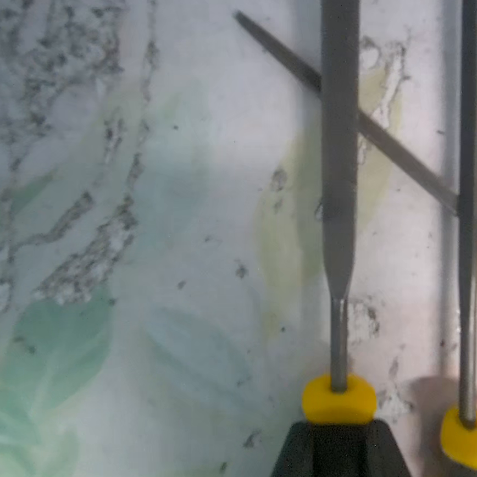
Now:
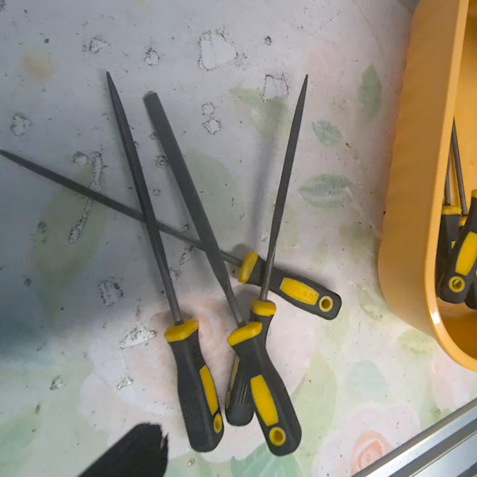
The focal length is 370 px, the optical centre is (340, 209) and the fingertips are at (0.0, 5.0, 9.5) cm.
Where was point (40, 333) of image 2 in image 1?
[245, 359]
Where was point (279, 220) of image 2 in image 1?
out of view
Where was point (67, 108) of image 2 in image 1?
out of view
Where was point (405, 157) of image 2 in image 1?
out of view
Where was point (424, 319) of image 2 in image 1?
out of view
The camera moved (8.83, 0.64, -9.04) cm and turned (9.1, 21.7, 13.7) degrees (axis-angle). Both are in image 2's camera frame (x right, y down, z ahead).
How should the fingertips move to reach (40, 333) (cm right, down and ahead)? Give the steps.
In image 1: (245, 359)
Lens distortion: small
With the camera's turn undone = (245, 359) rotated by (-9.1, -21.7, -13.7) degrees = (115, 514)
Parallax in y = 514 - 333 = 181 px
Pixels from centre = 514 - 209 = 305 px
Depth = (focal length * move down - pixels from centre * move ahead) / parallax = (370 * 0.64 - 305 * (-9.04)) / 181 = (236.8 - (-2757.2)) / 181 = 2994 / 181 = 16.5 cm
Right of the camera ≈ -13.4 cm
Down from the camera ≈ 5.2 cm
Offset = (right, down, depth) - fingertips = (-13.4, 5.2, 16.5) - (0.0, 5.0, 9.5) = (-13.4, 0.2, 7.0) cm
Would the fingertips close on that exact spot? no
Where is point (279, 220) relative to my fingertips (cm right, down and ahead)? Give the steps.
In image 1: out of view, so can't triangulate
Depth ≈ 19.4 cm
Right of the camera = (x - centre x) * depth / focal length = (279 - 340) * 19.4 / 370 = -3.2 cm
Down from the camera = (y - centre y) * depth / focal length = (220 - 209) * 19.4 / 370 = 0.6 cm
Offset = (right, down, depth) - fingertips = (-3.2, 0.6, 19.4) - (0.0, 5.0, 9.5) = (-3.2, -4.4, 9.9) cm
Would the fingertips close on that exact spot? no
